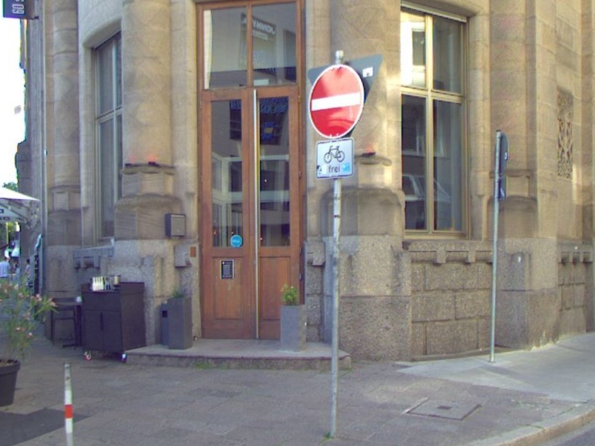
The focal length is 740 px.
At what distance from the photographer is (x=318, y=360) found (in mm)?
9632

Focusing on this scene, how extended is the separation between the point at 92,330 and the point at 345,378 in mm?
3980

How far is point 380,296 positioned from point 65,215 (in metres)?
6.49

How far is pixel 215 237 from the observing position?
11364 millimetres

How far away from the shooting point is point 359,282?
10.4 metres

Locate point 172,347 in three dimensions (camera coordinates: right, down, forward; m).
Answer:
(-1.77, 1.69, 10.14)

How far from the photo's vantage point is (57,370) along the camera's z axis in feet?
31.0

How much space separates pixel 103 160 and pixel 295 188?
449cm

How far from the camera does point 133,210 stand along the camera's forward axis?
1095 centimetres

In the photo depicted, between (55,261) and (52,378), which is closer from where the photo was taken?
(52,378)

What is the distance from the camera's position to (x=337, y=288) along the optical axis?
1042 cm

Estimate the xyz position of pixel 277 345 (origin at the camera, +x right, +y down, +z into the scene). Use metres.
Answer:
(-0.30, 1.64, 10.17)

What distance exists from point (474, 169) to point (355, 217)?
3096 mm

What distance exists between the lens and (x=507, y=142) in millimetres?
12805

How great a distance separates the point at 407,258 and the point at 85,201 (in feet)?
20.6

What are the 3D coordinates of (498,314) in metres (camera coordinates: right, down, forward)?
(2.84, 1.27, 10.82)

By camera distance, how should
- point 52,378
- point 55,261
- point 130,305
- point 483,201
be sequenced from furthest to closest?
point 55,261, point 483,201, point 130,305, point 52,378

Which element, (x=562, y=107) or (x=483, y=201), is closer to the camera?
(x=483, y=201)

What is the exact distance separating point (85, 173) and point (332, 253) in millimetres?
5498

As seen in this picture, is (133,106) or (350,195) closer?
(350,195)

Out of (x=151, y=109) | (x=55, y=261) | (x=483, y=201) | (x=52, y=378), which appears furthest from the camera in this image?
(x=55, y=261)

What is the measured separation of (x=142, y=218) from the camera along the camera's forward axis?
11.0 meters

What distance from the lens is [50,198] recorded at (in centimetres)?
1402
